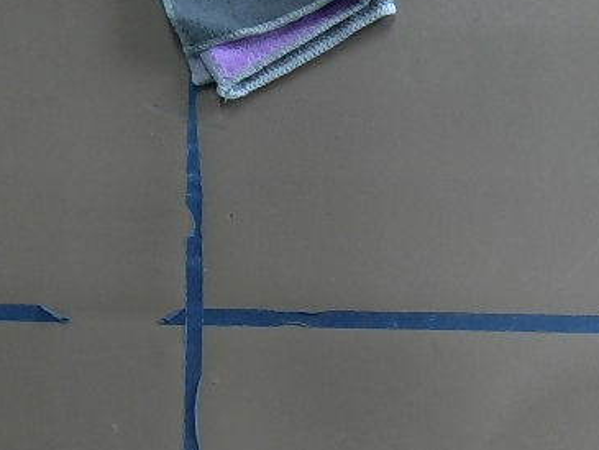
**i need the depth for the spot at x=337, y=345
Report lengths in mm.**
422 mm

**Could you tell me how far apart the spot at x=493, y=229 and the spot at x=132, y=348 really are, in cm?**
21.6 cm

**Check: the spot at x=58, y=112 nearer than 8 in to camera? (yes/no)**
No

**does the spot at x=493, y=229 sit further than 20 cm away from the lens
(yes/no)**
Yes

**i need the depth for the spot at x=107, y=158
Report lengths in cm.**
45.2 cm

